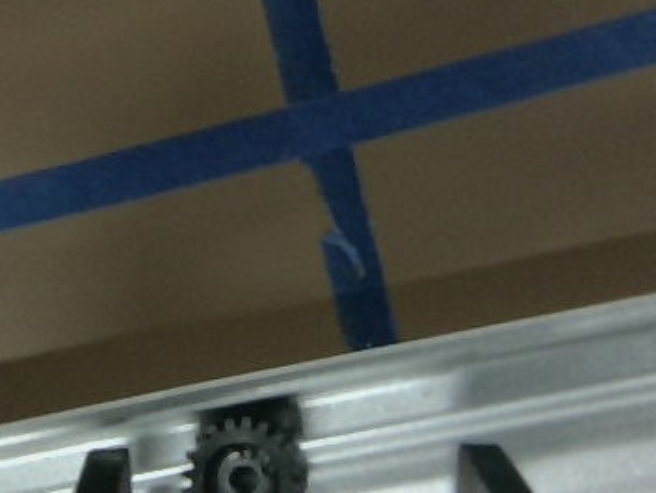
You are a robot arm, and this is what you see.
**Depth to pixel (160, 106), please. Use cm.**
Around 16.3 cm.

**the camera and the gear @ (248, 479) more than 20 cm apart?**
No.

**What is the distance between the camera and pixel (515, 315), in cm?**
Around 16.6 cm.

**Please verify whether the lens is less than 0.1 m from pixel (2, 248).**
No.

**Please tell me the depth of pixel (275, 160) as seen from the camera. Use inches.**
Around 6.4 in.

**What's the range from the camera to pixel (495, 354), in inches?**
Around 6.3 in.

